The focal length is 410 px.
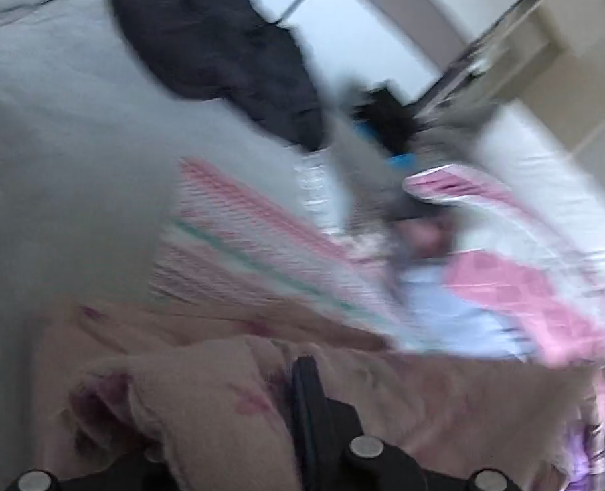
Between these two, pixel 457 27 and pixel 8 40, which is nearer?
pixel 8 40

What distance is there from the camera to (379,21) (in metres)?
1.795

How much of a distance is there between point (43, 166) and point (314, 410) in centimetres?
37.2

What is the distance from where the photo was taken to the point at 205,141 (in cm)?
60.8

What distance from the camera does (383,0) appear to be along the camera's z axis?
172.1 centimetres

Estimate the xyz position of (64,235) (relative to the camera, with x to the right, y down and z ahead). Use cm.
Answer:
(-20.3, -1.2, 31.2)

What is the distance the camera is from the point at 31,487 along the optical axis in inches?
2.25

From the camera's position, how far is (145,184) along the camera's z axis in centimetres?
44.0

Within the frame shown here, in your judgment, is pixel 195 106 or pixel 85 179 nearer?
pixel 85 179

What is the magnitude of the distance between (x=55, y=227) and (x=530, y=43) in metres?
3.374

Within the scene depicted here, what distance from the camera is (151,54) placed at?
24.42 inches

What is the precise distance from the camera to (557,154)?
0.569 metres

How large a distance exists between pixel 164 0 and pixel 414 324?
29.31 inches

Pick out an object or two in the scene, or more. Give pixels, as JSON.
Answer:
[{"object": "beige flowered garment", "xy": [445, 396]}]

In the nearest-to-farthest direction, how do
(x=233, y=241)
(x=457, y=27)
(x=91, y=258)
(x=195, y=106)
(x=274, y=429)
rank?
(x=274, y=429) → (x=91, y=258) → (x=233, y=241) → (x=195, y=106) → (x=457, y=27)

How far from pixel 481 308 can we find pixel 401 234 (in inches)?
7.86

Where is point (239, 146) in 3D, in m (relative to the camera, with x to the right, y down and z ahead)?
(-0.104, -0.169, 0.682)

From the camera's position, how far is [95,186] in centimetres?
37.7
